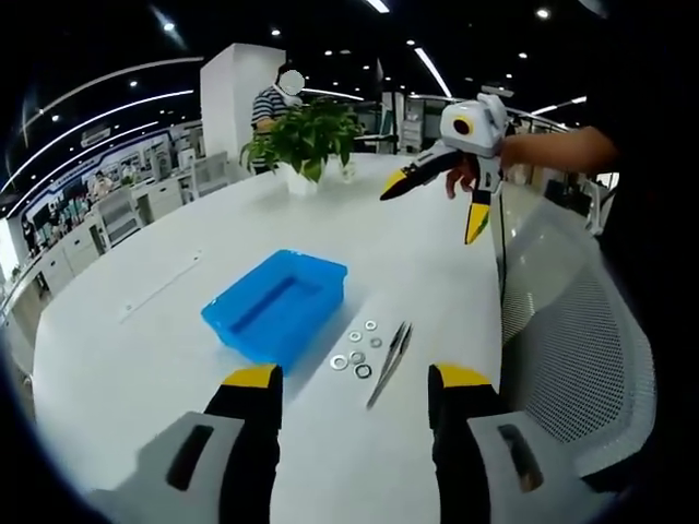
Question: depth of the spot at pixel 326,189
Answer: 82.5 centimetres

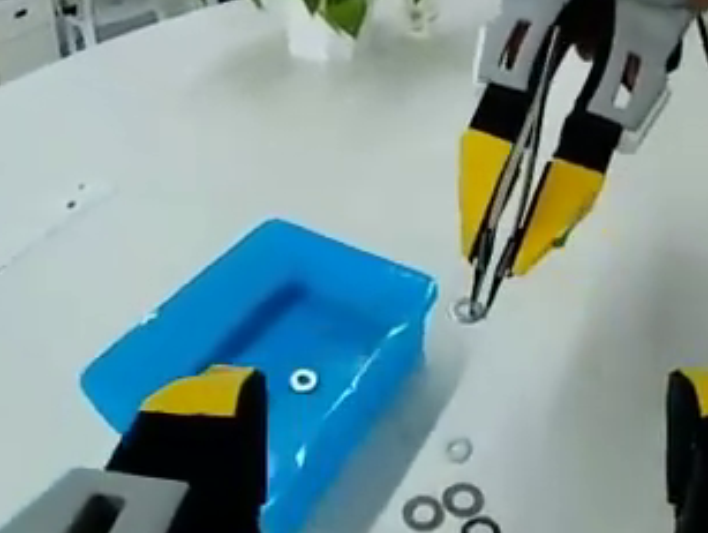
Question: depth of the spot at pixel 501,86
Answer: 17.8 centimetres

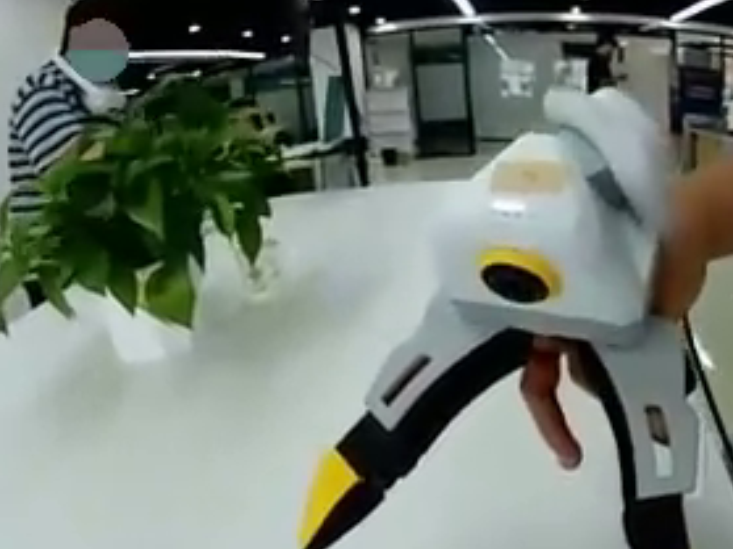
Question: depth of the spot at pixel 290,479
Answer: 41.0 centimetres

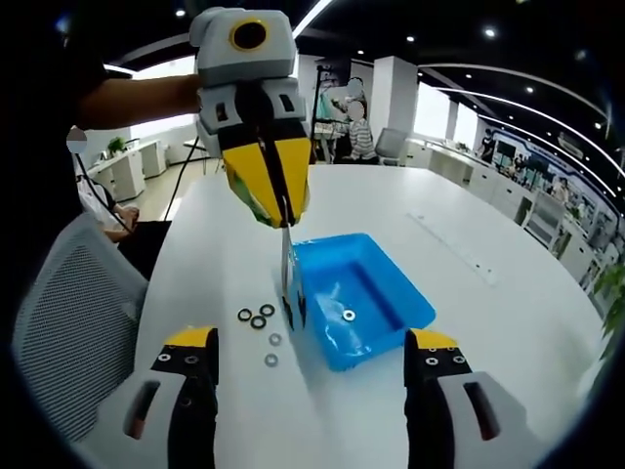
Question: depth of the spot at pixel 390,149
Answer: 206.5 centimetres

